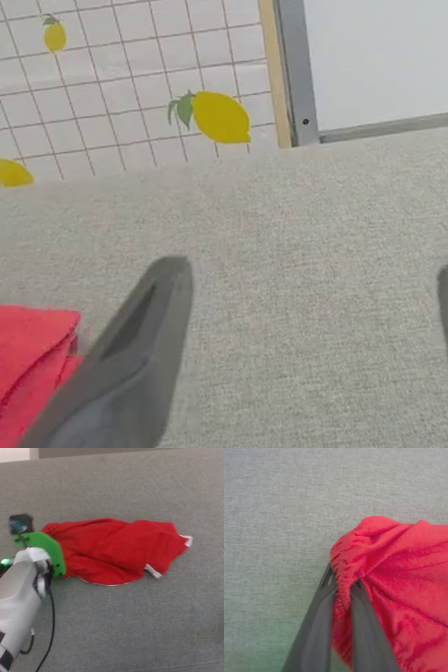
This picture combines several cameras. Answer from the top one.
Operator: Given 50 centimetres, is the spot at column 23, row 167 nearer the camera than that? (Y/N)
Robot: N
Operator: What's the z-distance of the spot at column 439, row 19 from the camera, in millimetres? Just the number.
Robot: 1023
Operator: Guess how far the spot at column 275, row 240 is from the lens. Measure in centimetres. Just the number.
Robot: 32.7
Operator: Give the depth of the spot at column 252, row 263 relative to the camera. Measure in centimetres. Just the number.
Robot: 31.1
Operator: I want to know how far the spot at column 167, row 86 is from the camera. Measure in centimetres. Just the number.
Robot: 92.5
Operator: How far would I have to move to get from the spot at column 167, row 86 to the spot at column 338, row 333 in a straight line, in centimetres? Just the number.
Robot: 72.4
